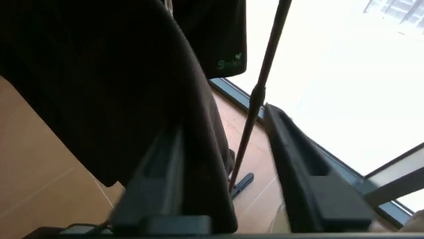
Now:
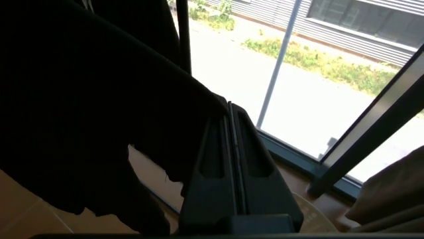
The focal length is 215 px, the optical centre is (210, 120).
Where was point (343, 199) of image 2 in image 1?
[385, 222]
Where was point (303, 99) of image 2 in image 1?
[360, 107]
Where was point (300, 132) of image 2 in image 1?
[347, 141]
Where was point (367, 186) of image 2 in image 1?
[422, 215]
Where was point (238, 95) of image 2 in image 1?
[284, 91]
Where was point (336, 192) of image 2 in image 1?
[380, 214]
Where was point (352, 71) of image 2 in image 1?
out of view
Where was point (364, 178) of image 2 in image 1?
[419, 205]
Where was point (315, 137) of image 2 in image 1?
[364, 149]
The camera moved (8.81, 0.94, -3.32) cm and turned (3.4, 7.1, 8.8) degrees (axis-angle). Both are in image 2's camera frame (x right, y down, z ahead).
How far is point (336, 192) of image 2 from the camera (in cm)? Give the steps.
In image 1: (380, 214)
Lens distortion: small
With the camera's turn undone = (380, 214) rotated by (-3.4, -7.1, -8.8) degrees = (356, 197)
Parallax in x = 356 - 336 = 20 px
Pixels from centre = 356 - 210 = 146 px
Depth = (focal length · move right - pixels from centre · move ahead) / parallax = (215 · 8.81 - 146 · (-3.32)) / 20 = (1894.15 - (-484.72)) / 20 = 2378.87 / 20 = 118.9 cm
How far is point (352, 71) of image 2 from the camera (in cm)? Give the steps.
In image 1: out of view, so can't triangulate
Depth ≈ 98.1 cm
